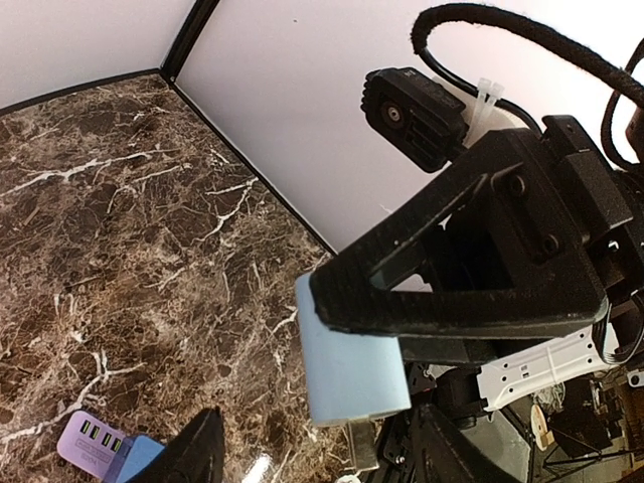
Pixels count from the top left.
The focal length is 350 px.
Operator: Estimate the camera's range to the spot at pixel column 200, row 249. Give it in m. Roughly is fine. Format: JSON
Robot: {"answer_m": 0.44}
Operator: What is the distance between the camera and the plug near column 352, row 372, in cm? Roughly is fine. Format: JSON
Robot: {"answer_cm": 8}
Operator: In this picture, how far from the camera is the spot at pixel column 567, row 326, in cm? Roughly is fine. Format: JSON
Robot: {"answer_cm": 7}
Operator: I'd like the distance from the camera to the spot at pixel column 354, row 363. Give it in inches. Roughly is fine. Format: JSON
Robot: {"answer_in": 3}
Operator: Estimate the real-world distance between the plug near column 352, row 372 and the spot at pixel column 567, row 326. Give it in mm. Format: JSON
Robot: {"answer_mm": 59}
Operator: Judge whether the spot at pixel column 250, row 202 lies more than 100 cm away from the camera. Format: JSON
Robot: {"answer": false}
